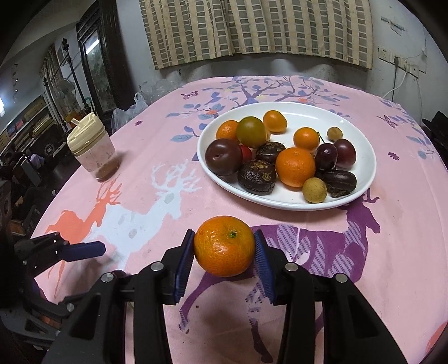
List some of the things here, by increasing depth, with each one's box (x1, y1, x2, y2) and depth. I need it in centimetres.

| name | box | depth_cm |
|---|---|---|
| dark red grape | [315, 143, 338, 171] | 15.5 |
| dark red grape | [334, 139, 356, 168] | 17.1 |
| dark red grape | [205, 139, 243, 176] | 17.2 |
| red cherry tomato | [240, 145, 253, 163] | 20.5 |
| white oval plate | [197, 102, 376, 211] | 28.4 |
| clear plastic bag | [111, 92, 148, 133] | 99.4 |
| clear plastic bag | [151, 79, 183, 103] | 100.9 |

